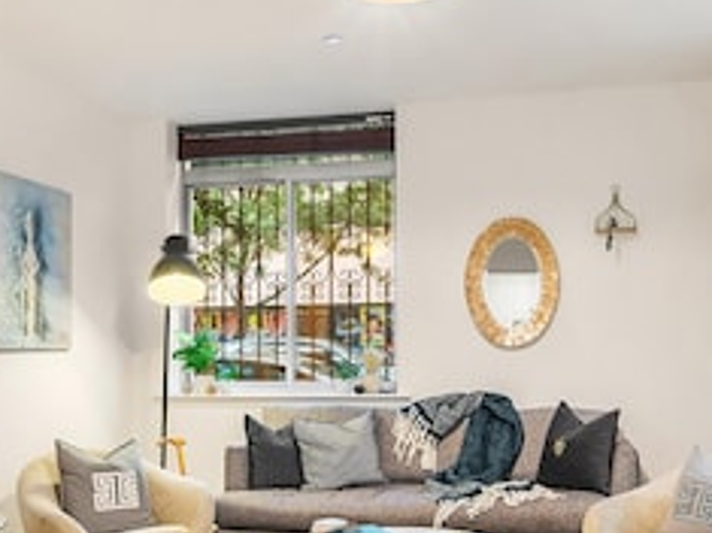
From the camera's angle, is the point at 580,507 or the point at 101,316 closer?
the point at 580,507

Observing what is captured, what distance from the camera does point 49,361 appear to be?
529 cm

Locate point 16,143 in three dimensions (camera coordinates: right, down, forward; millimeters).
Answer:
(-1686, -601, 5068)

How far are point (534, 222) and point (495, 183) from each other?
325mm

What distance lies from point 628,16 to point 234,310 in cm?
303

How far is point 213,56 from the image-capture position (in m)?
5.11

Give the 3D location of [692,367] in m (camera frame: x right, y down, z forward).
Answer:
(1.86, 0.57, 5.74)

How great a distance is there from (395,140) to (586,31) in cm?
163

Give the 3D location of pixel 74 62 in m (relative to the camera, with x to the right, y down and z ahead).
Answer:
(-1.42, -1.02, 5.18)

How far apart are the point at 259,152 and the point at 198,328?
1.17m

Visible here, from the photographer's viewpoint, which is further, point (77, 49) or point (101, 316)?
point (101, 316)

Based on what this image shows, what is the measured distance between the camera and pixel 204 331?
646 cm

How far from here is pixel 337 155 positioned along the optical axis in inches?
253

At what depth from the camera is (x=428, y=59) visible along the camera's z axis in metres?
5.28

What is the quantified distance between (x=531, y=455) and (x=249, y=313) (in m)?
2.05

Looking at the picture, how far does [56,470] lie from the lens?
177 inches

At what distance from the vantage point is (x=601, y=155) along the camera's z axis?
19.5 ft

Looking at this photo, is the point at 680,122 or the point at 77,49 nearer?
the point at 77,49

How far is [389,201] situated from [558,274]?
1140 mm

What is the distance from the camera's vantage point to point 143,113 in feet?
20.6

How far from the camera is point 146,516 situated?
4552 mm
